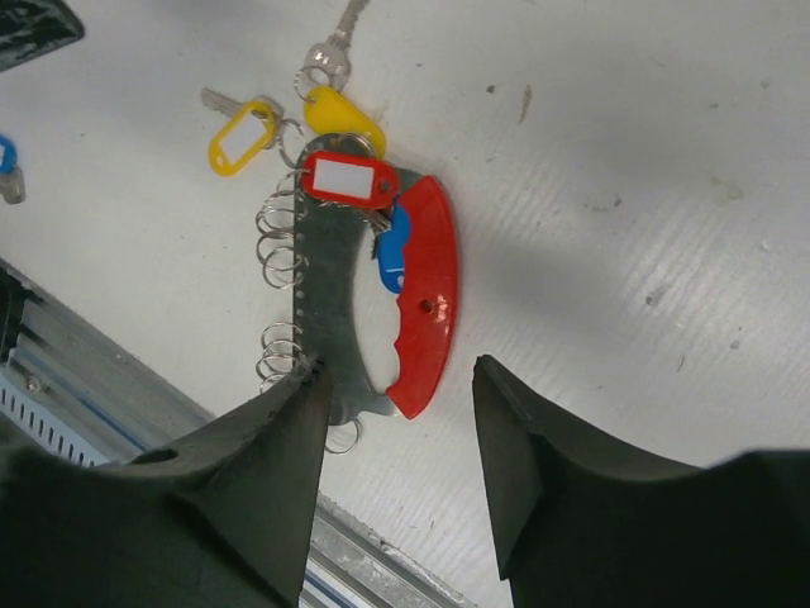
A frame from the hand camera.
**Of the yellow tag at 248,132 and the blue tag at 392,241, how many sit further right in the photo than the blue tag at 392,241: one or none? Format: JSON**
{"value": "none"}

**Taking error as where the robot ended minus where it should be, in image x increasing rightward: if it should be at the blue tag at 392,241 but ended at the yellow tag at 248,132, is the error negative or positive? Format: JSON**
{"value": "negative"}

